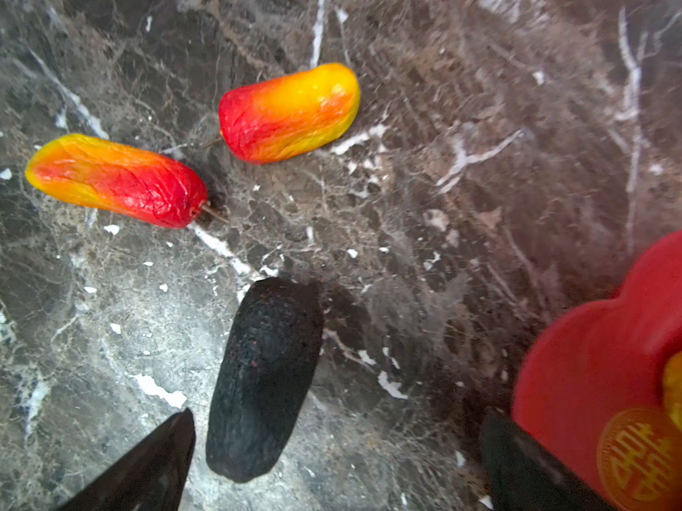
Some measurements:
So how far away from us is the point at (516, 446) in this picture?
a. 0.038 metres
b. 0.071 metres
b
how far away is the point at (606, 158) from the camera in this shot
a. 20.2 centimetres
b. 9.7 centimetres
a
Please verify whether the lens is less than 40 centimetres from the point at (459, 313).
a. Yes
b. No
a
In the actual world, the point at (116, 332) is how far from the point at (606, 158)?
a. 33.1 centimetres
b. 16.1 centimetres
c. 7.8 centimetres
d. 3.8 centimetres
a
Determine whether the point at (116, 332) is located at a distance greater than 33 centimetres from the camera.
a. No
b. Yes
a
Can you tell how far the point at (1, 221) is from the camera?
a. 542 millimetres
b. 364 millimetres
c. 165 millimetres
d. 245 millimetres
c
